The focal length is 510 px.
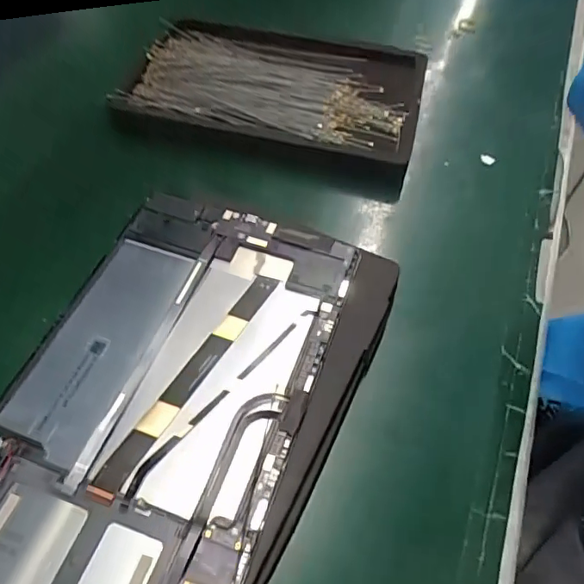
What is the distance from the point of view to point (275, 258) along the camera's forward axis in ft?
1.045

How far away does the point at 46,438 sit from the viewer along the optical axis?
25.3 centimetres

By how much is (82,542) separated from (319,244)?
0.205 metres

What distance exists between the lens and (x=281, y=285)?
1.014ft

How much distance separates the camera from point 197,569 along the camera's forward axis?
0.221m

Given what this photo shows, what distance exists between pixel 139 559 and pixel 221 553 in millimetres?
36

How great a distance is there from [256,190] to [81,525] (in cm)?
28.8

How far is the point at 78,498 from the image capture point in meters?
0.237

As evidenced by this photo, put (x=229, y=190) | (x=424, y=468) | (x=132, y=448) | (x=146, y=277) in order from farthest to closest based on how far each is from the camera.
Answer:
(x=229, y=190), (x=146, y=277), (x=424, y=468), (x=132, y=448)

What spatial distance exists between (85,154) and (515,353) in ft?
1.491

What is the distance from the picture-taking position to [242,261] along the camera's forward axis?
320 mm

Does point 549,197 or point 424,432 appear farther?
point 549,197

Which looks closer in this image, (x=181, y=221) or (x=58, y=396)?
(x=58, y=396)

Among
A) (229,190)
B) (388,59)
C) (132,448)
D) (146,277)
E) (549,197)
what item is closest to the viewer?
(132,448)

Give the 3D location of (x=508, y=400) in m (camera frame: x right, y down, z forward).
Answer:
(0.127, 0.063, 0.298)

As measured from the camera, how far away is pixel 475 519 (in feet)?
0.852

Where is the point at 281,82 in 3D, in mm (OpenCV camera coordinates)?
(-9, -177, 429)

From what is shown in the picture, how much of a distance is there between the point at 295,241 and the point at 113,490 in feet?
0.574

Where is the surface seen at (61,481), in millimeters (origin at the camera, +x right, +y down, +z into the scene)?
(-109, 90, 240)

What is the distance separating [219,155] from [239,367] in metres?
0.206

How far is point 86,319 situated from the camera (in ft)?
0.957

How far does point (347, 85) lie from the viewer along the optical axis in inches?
17.72

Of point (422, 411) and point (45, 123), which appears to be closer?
point (422, 411)
